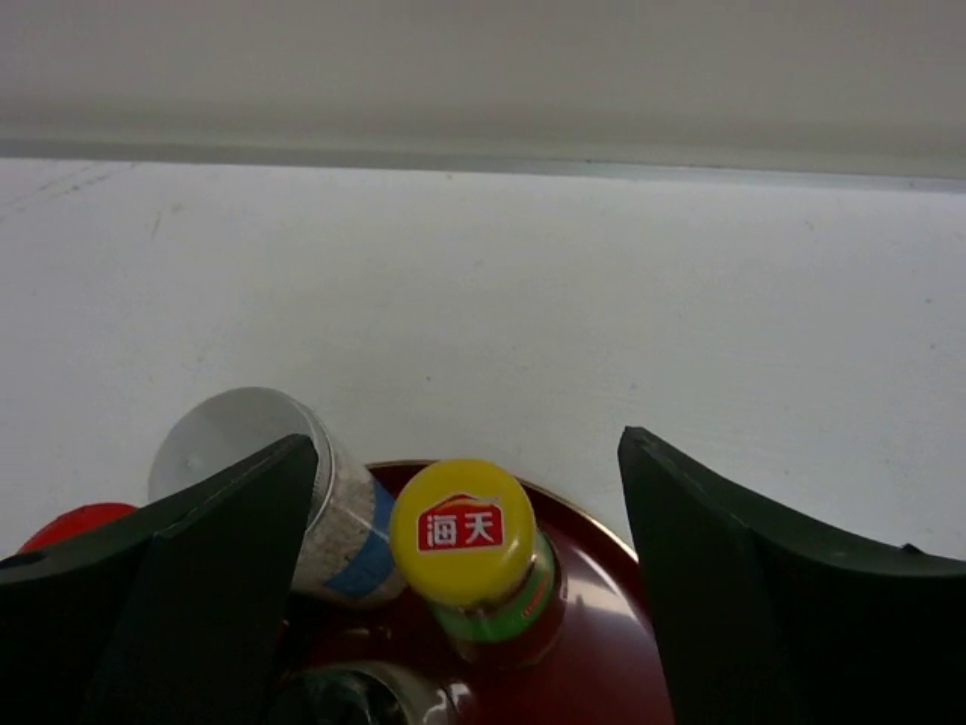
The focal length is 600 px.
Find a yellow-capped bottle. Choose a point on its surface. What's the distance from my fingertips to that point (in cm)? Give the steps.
Where the fingertips would meet: at (465, 445), depth: about 14.9 cm
Yellow-capped bottle: at (471, 550), depth: about 12.9 cm
Forward = object depth - fingertip depth = 12.9 - 14.9 = -2.0 cm
Right of the fingertips: about 0.2 cm
Down from the fingertips: about 2.0 cm
Total distance = sqrt(forward^2 + right^2 + down^2) = sqrt((-2.0)^2 + 0.2^2 + 2.0^2) = 2.8 cm
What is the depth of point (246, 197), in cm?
45.1
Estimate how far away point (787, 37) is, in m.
0.339
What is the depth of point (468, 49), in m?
0.379
